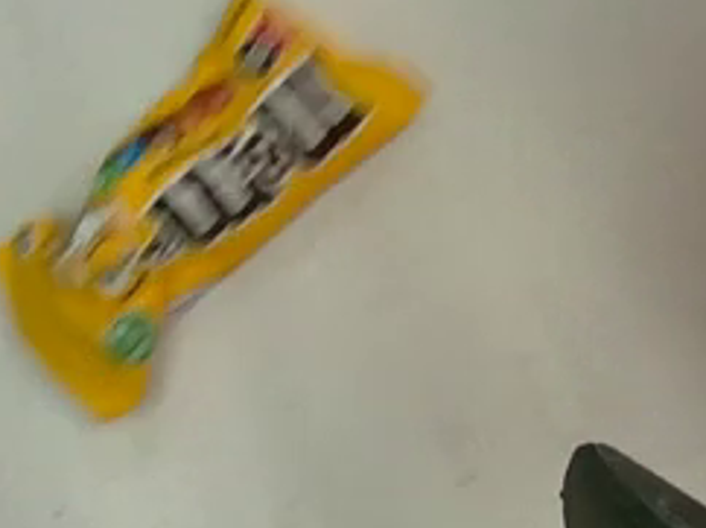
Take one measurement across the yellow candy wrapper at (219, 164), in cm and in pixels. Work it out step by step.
Real size ≈ 12.3 cm
Edges: (38, 352), (334, 46)
Size in the image = sqrt((334 - 38)^2 + (352 - 46)^2) = 426 px
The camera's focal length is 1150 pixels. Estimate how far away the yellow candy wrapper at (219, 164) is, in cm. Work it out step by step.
Distance = focal length * real size / size in the image = 1150 * 12.3 / 426 = 33.2 cm
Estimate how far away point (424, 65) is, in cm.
34.5
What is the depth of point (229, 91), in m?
0.33
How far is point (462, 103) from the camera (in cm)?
34.4
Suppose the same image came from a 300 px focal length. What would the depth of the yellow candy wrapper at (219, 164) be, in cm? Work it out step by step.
Distance = focal length * real size / size in the image = 300 * 12.3 / 426 = 8.7 cm
